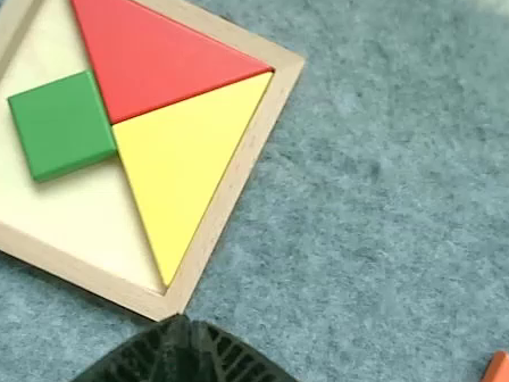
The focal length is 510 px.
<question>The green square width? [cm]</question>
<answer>It measures about 3.5 cm.</answer>
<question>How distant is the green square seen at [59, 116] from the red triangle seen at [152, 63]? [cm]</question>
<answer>About 4.3 cm apart.</answer>
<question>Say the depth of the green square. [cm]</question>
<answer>Roughly 20.2 cm.</answer>
